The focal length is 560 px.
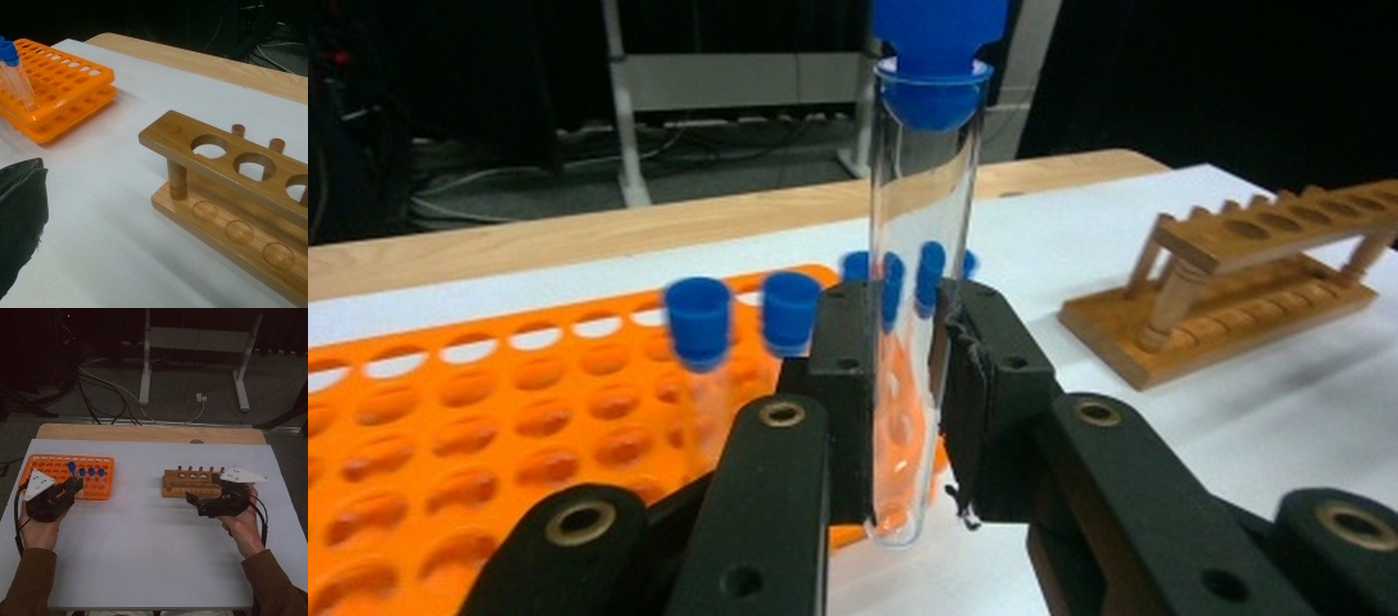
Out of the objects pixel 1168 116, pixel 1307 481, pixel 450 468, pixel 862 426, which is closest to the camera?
pixel 862 426

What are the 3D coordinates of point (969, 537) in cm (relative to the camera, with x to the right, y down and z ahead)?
(4.7, 9.2, 22.3)

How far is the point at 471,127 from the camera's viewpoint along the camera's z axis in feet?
5.01

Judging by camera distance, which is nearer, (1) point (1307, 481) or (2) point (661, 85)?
(1) point (1307, 481)

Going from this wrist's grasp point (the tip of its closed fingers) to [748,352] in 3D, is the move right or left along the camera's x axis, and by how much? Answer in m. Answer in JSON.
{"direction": "left", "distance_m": 0.051}

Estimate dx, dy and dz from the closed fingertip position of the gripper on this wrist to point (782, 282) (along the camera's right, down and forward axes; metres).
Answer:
(-0.028, -0.014, 0.032)

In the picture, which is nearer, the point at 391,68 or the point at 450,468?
the point at 450,468

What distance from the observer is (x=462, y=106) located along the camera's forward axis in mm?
1499

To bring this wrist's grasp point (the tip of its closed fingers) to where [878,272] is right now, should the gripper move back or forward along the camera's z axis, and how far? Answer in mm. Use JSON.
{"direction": "back", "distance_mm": 32}

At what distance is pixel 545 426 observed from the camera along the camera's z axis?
19.1 centimetres

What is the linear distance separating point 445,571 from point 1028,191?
52.2 cm

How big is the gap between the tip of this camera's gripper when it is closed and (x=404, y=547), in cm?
14.7

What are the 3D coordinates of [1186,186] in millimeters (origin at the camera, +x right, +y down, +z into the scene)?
(330, -122, 550)

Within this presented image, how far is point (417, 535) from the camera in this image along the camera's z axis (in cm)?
15.3

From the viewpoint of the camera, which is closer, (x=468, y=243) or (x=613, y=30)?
(x=468, y=243)

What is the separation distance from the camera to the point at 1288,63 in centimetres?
99.2

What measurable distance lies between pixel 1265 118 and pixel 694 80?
1389 mm

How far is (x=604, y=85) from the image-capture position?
6.359 ft

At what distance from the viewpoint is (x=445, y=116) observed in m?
1.55

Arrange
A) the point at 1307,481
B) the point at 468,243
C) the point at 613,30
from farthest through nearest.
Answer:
the point at 613,30
the point at 468,243
the point at 1307,481

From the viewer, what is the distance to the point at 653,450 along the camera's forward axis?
0.18 meters

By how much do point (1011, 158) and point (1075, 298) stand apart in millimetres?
2018

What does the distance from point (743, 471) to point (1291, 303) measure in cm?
42.8

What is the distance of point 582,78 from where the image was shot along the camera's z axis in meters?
1.88

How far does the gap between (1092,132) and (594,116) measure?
1.65m

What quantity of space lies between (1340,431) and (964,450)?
0.32 metres

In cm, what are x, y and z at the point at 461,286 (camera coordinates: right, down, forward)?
(-21.9, -1.3, 30.9)
